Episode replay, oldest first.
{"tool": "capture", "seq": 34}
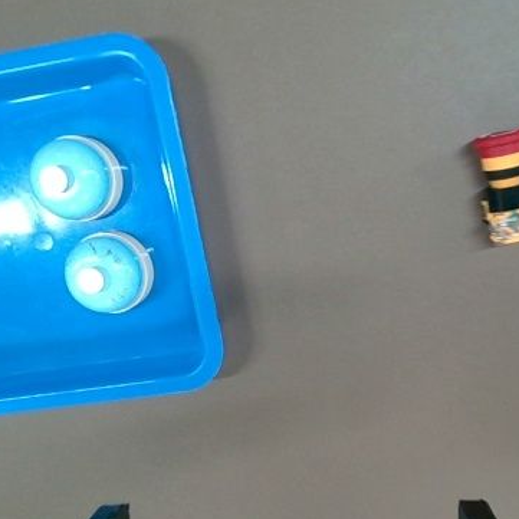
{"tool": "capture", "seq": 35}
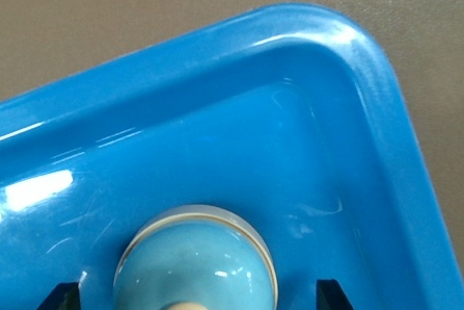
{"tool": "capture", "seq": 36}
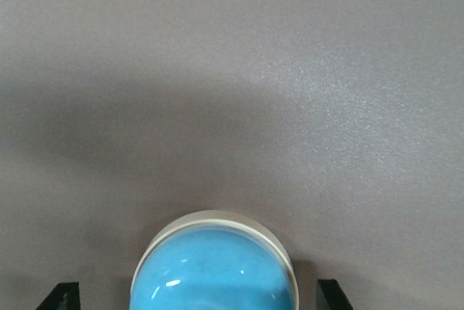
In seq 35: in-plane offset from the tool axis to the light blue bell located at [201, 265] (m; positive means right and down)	(0.003, -0.021)
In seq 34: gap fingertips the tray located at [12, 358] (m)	0.407
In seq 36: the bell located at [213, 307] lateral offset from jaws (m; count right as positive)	0.007
